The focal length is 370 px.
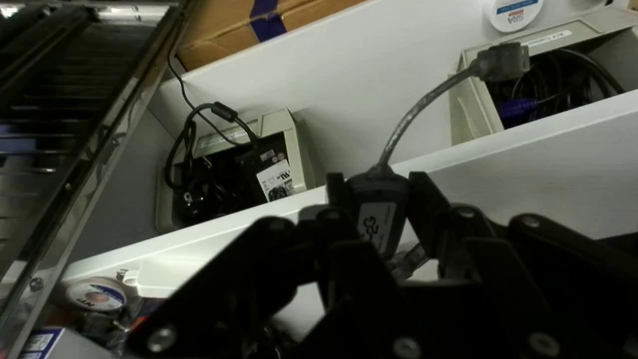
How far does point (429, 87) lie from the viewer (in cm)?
56.5

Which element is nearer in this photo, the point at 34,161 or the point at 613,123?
the point at 613,123

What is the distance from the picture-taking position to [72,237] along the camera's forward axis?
1.119 ft

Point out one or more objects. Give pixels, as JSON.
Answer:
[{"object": "multi USB charging cable", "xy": [377, 222]}]

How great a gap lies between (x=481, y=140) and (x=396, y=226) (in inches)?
5.43

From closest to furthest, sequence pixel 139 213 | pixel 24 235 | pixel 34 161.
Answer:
1. pixel 24 235
2. pixel 34 161
3. pixel 139 213

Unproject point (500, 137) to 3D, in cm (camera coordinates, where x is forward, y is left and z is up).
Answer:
(26.1, -12.9, 3.1)

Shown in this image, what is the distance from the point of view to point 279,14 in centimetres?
58.7

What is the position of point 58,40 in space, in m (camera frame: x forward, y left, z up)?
(0.595, 0.425, 0.227)

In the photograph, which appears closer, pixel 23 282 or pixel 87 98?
pixel 23 282

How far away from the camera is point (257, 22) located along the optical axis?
0.589 meters

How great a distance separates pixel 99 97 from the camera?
0.470m

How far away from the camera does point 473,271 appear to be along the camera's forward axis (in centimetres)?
9.5

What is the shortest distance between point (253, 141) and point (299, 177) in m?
0.098

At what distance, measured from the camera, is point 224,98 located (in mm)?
566

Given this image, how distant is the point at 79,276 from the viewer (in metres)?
0.319

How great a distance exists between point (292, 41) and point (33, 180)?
350 mm

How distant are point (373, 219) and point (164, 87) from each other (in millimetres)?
493
